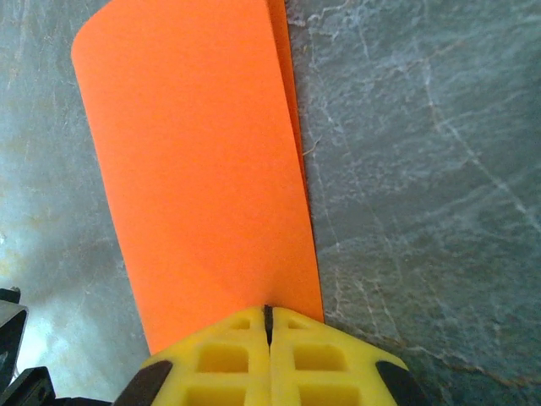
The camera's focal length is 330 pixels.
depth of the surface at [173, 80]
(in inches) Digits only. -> 4.0
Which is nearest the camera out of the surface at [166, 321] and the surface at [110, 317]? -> surface at [166, 321]
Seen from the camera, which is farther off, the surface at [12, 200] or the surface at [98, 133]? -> surface at [12, 200]
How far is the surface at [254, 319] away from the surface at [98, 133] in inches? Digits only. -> 4.4
